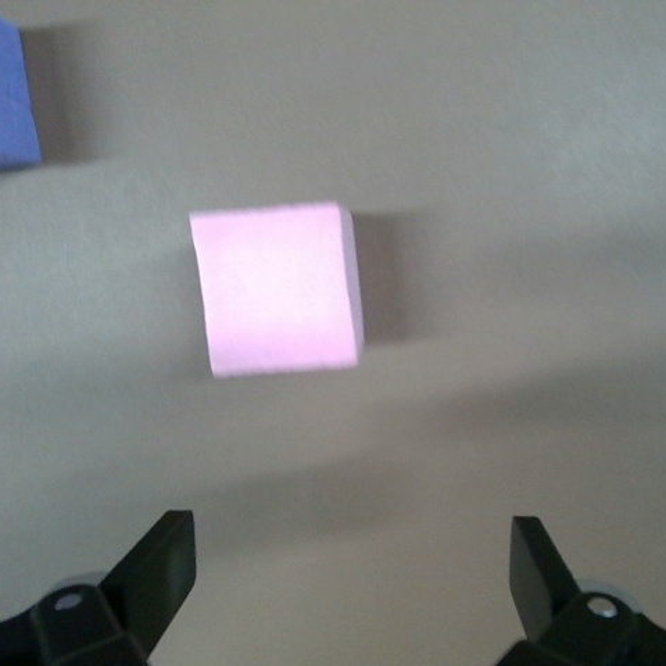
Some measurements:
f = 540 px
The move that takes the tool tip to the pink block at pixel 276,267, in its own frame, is 0.033 m left, 0.086 m up and 0.052 m forward.
